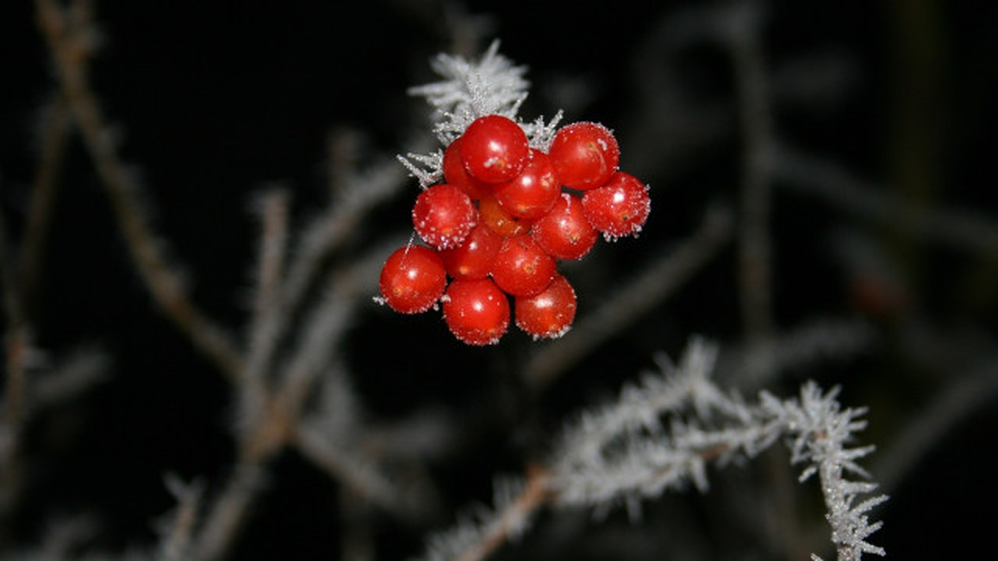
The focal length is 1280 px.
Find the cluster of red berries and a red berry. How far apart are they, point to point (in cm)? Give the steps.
Cluster of red berries: at (512, 228), depth ≈ 17.9 cm
Red berry: at (495, 148), depth ≈ 16.4 cm
Difference across the image ≈ 1.0 cm
Depth difference = 17.9 - 16.4 = 1.5 cm
Distance = √(difference across the image² + depth difference²) = √(1.0² + 1.5²) = 1.8 cm
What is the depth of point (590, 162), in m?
0.172
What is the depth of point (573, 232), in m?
0.176
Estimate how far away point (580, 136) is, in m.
0.173
